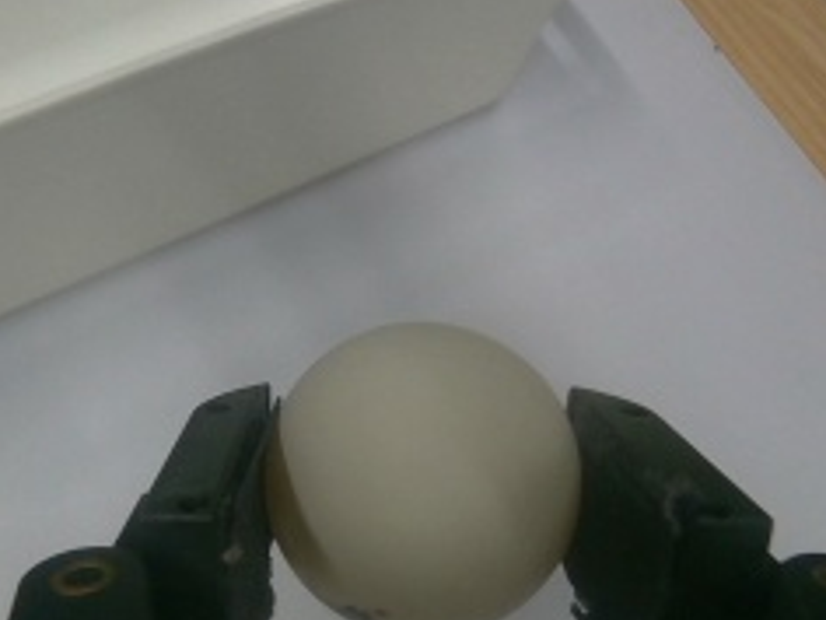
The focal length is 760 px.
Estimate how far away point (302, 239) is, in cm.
27.1
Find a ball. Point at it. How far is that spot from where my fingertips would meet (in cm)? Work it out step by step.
Where the fingertips would meet: at (401, 453), depth ≈ 11.2 cm
Ball: at (418, 478), depth ≈ 8.6 cm
Ahead = object depth - fingertip depth = 8.6 - 11.2 = -2.6 cm
Right of the fingertips ≈ 0.0 cm
Down from the fingertips ≈ 0.1 cm
Distance = √(ahead² + right² + down²) = √((-2.6)² + 0.0² + 0.1²) = 2.6 cm
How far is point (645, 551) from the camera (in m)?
0.077
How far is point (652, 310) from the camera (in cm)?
28.2
